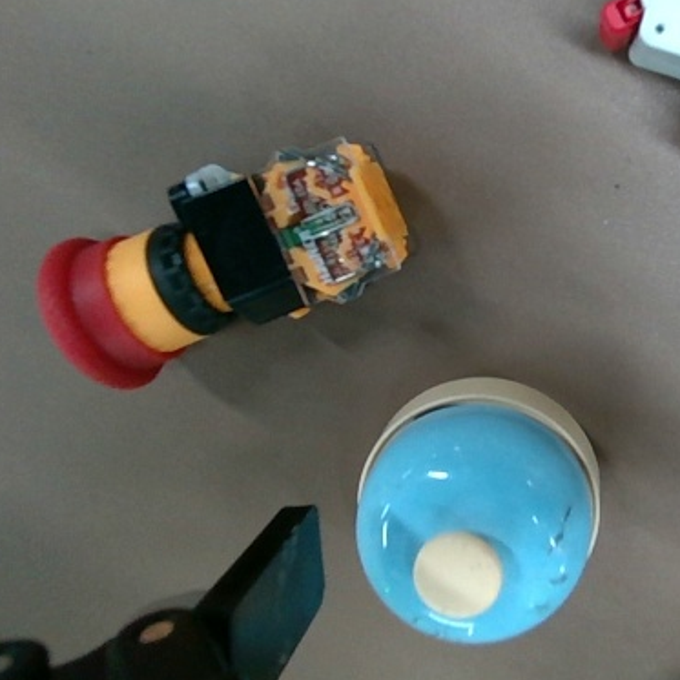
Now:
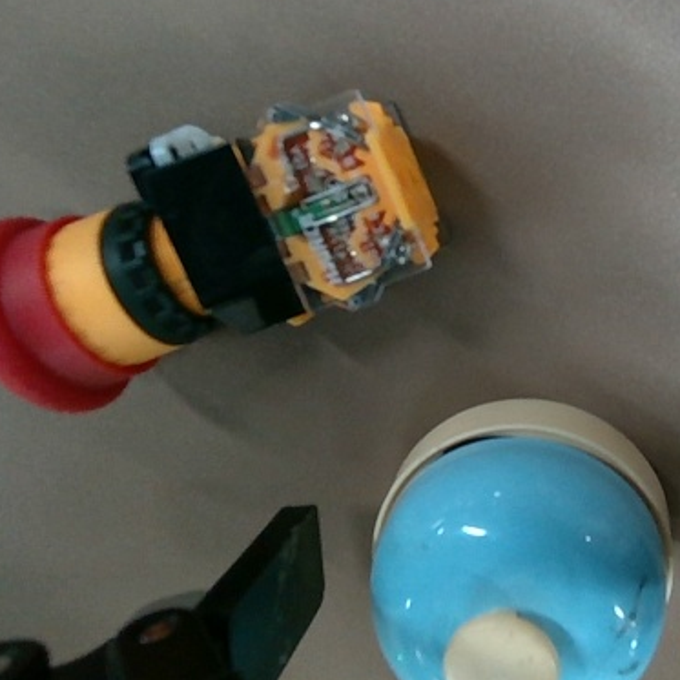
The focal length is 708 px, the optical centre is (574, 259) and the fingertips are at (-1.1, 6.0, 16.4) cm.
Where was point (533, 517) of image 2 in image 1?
[484, 465]
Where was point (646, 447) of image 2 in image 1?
[578, 414]
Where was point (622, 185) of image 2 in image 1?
[552, 204]
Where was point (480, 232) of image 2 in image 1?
[441, 243]
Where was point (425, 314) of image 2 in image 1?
[399, 309]
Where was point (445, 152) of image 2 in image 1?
[412, 181]
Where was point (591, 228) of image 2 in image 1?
[529, 239]
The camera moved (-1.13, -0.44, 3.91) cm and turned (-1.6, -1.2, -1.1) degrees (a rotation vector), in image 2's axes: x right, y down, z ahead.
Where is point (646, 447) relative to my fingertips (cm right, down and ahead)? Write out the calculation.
Match in image 1: (578, 414)
Lens distortion: small
With the camera's turn undone = (578, 414) rotated by (1.6, 1.2, 1.1) degrees = (590, 394)
Disparity in x = 590 - 646 = -56 px
Pixels from centre = 590 - 574 = 16 px
Depth = (focal length · move right - pixels from centre · move ahead) / disparity = (708 · (-1.13) - 16 · 3.91) / (-56) = (-800.04 - 62.56) / (-56) = -862.6 / (-56) = 15.4 cm
Right of the camera = (x - centre x) · depth / focal length = (646 - 574) · 15.4 / 708 = 1.6 cm
Down from the camera = (y - centre y) · depth / focal length = (447 - 259) · 15.4 / 708 = 4.1 cm
Offset = (right, down, depth) - fingertips = (1.6, 4.1, 15.4) - (-1.1, 6.0, 16.4) = (2.7, -1.9, -1.0) cm
Would closing now pinch that exact spot? no
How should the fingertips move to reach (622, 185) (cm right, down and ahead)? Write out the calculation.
Match in image 1: (552, 204)
Lens distortion: small
With the camera's turn undone = (552, 204) rotated by (1.6, 1.2, 1.1) degrees = (568, 184)
Disparity in x = 568 - 622 = -54 px
Pixels from centre = 568 - 574 = -6 px
Depth = (focal length · move right - pixels from centre · move ahead) / disparity = (708 · (-1.13) - (-6) · 3.91) / (-54) = (-800.04 - (-23.46)) / (-54) = -776.58 / (-54) = 14.4 cm
Right of the camera = (x - centre x) · depth / focal length = (622 - 574) · 14.4 / 708 = 1.0 cm
Down from the camera = (y - centre y) · depth / focal length = (185 - 259) · 14.4 / 708 = -1.5 cm
Offset = (right, down, depth) - fingertips = (1.0, -1.5, 14.4) - (-1.1, 6.0, 16.4) = (2.1, -7.5, -2.0) cm
Would closing now pinch that exact spot? no
